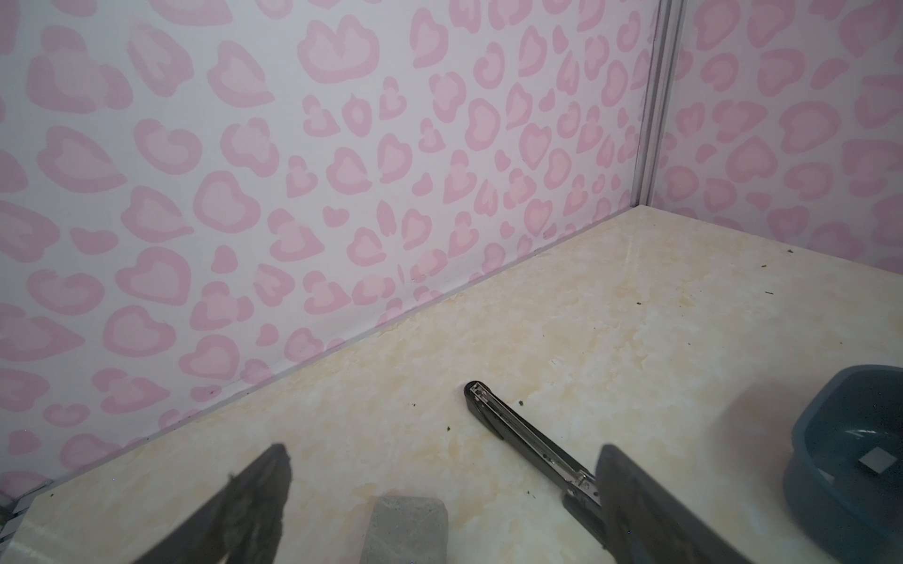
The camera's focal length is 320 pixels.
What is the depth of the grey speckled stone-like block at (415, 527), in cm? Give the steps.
True size ≈ 6.9 cm
Endpoints: (368, 527), (448, 527)
Size in pixels = 448 - 368 = 80 px
Depth = focal length * true size / size in pixels = 320 * 6.9 / 80 = 27.6 cm
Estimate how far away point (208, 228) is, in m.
0.405
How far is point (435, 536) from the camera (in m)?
0.257
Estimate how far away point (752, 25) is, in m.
0.508
